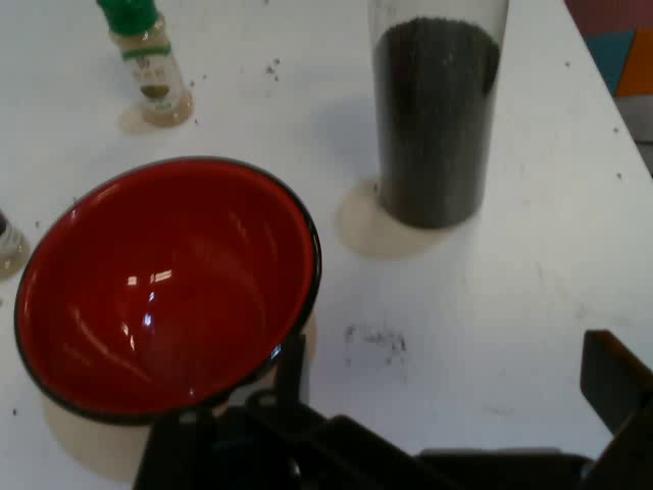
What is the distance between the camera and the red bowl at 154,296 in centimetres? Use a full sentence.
The red bowl at 154,296 sits 37 cm from the camera.

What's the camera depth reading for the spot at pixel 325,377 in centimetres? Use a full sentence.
The range from the camera to the spot at pixel 325,377 is 33 cm.

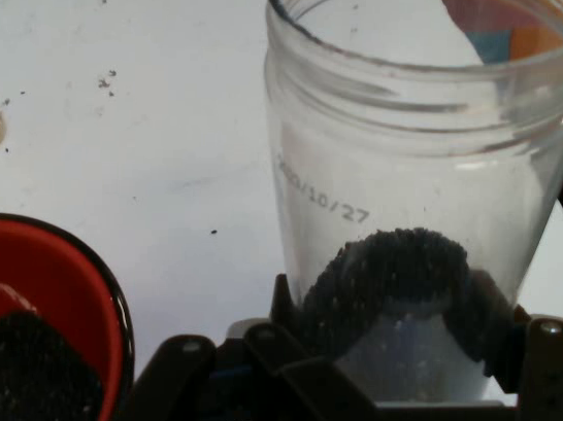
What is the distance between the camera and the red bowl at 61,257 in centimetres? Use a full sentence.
The red bowl at 61,257 sits 26 cm from the camera.

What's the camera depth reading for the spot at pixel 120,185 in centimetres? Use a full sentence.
The range from the camera to the spot at pixel 120,185 is 35 cm.

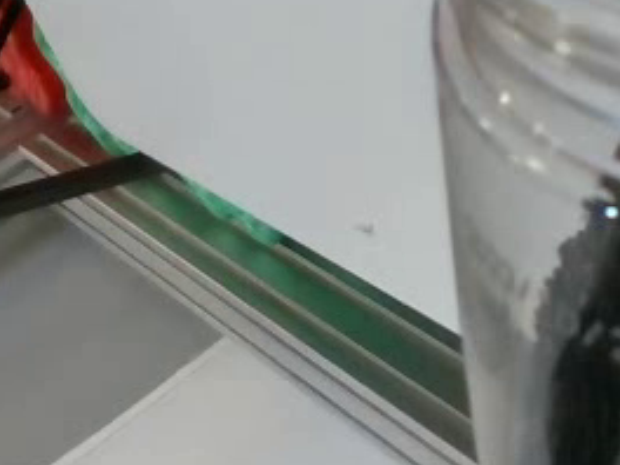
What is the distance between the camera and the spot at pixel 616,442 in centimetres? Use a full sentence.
The spot at pixel 616,442 sits 13 cm from the camera.

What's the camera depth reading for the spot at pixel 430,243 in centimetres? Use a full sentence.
The range from the camera to the spot at pixel 430,243 is 55 cm.

